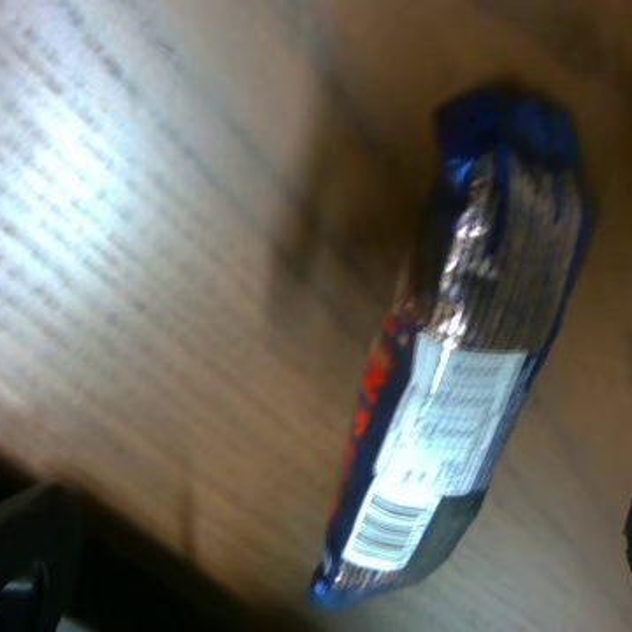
Operator question: is the glossy blue snack packet on the right of the gripper?
yes
Along the gripper frame's vertical axis, how far is the glossy blue snack packet from where the gripper points? A rough figure will do.
2 cm up
Along the direction of approach, how far does the glossy blue snack packet lie ahead of the tips? A rough figure will do.
about 3 cm
